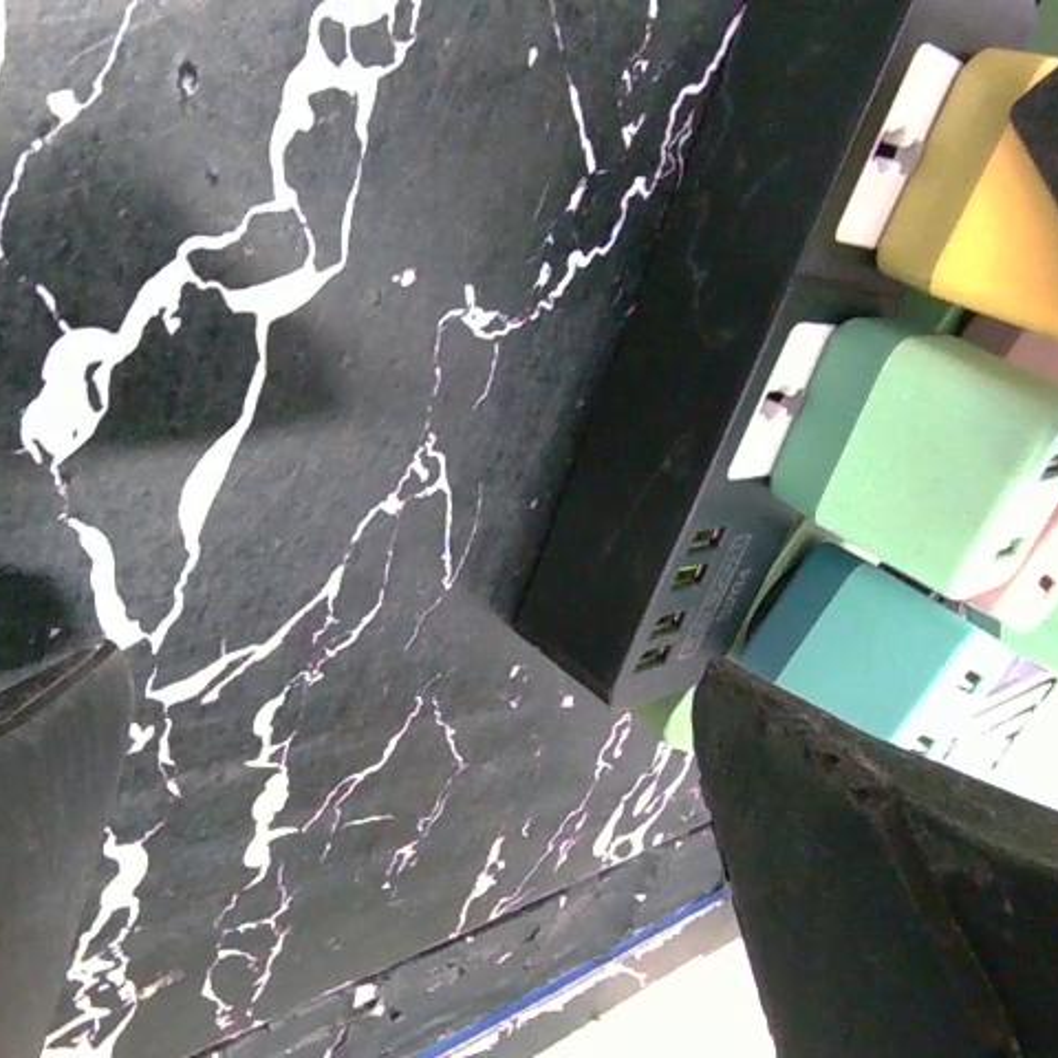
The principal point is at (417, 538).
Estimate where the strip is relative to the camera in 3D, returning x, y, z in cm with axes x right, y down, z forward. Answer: (5.4, -1.9, 18.7)
